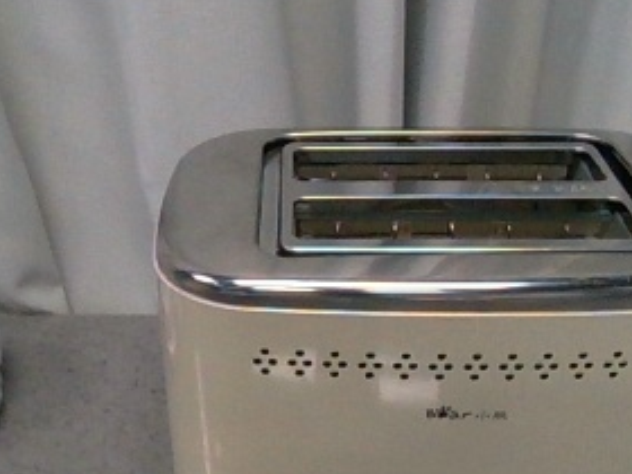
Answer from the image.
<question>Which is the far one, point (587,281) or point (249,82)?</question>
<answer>point (249,82)</answer>
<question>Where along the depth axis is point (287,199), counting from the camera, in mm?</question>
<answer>387 millimeters</answer>
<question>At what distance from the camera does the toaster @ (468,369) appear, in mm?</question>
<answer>342 millimeters</answer>
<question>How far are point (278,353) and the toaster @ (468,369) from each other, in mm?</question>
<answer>72 millimeters</answer>
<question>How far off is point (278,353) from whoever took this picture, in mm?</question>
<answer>340 millimeters</answer>
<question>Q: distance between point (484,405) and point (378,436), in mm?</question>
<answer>44 millimeters</answer>
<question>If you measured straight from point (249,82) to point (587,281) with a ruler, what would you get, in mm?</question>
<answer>280 millimeters</answer>
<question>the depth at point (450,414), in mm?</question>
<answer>353 millimeters</answer>
